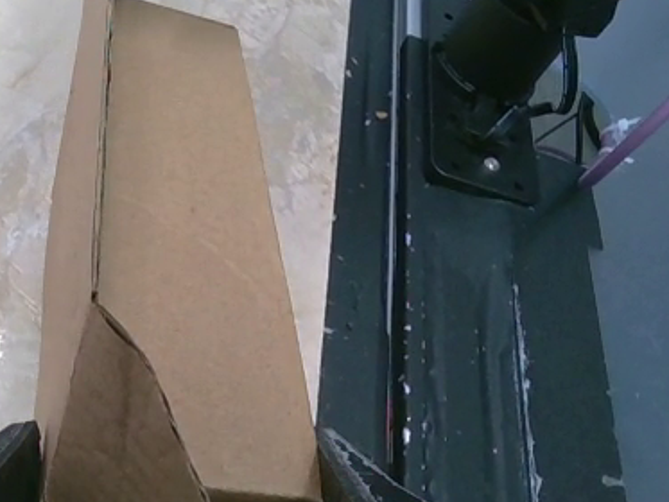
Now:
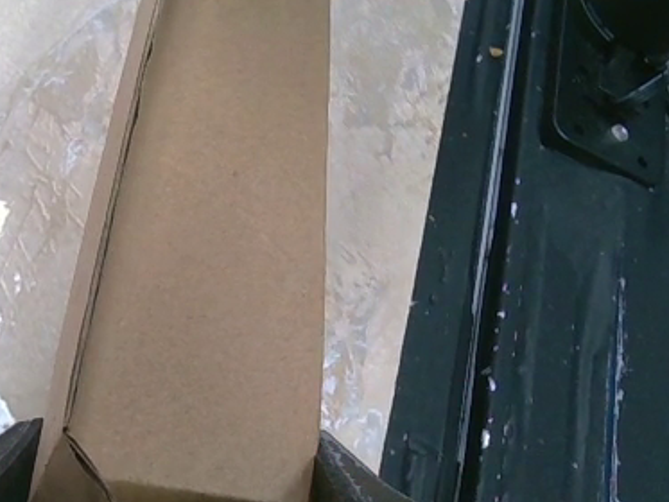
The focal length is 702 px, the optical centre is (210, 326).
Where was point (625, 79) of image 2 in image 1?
[489, 120]
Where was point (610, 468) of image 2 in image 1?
[527, 448]
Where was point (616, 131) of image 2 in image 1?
[488, 163]
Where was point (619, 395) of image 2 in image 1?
[526, 384]
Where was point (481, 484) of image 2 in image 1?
[407, 475]
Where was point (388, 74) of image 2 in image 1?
[282, 143]
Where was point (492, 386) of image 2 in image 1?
[407, 390]
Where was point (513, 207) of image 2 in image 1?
[408, 237]
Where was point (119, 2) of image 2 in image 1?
[42, 115]
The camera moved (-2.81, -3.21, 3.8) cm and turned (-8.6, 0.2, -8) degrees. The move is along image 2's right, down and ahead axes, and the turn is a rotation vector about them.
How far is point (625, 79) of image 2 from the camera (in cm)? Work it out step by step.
Match in image 1: (489, 120)
Lens distortion: small
With the camera's turn undone = (489, 120) rotated by (8.6, -0.2, 8) degrees = (536, 44)
Disparity in x = 536 - 625 = -89 px
Pixels from centre = 536 - 210 = 326 px
Depth = (focal length · move right - pixels from centre · move ahead) / disparity = (702 · (-2.81) - 326 · 3.8) / (-89) = (-1972.62 - 1238.8) / (-89) = -3211.42 / (-89) = 36.1 cm
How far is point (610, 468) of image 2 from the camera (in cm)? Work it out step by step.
Match in image 1: (527, 448)
Lens distortion: small
With the camera's turn undone = (527, 448) rotated by (8.6, -0.2, 8) degrees = (506, 383)
Disparity in x = 506 - 610 = -104 px
Pixels from centre = 506 - 210 = 296 px
Depth = (focal length · move right - pixels from centre · move ahead) / disparity = (702 · (-2.81) - 296 · 3.8) / (-104) = (-1972.62 - 1124.8) / (-104) = -3097.42 / (-104) = 29.8 cm
